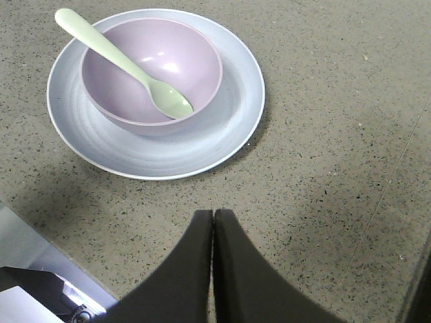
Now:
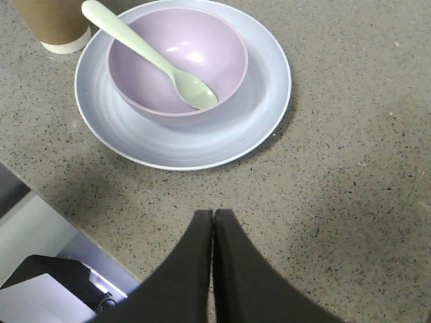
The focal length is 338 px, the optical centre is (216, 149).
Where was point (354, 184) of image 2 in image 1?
[325, 192]
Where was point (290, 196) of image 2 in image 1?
[264, 205]
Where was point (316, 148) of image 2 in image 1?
[289, 157]
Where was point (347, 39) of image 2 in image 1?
[319, 52]
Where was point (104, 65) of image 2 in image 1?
[77, 74]
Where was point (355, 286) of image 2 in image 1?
[325, 293]
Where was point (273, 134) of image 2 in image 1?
[248, 144]
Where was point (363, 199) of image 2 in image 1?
[334, 207]
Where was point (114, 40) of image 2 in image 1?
[88, 49]
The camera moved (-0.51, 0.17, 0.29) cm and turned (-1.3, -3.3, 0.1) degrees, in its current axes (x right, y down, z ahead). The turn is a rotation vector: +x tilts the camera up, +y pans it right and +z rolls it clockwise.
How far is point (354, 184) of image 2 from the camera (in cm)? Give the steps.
In image 1: (325, 192)
Lens distortion: small
With the camera's turn undone = (325, 192) rotated by (1.3, 3.3, -0.1) degrees = (347, 185)
Disparity in x = 347 - 354 = -7 px, too small to triangulate
Estimated depth ≈ 31.7 cm
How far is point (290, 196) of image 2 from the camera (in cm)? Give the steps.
In image 1: (264, 205)
Lens distortion: small
With the camera's turn undone = (264, 205) rotated by (1.3, 3.3, -0.1) degrees = (284, 198)
Disparity in x = 284 - 290 = -6 px, too small to triangulate
Estimated depth ≈ 30.7 cm
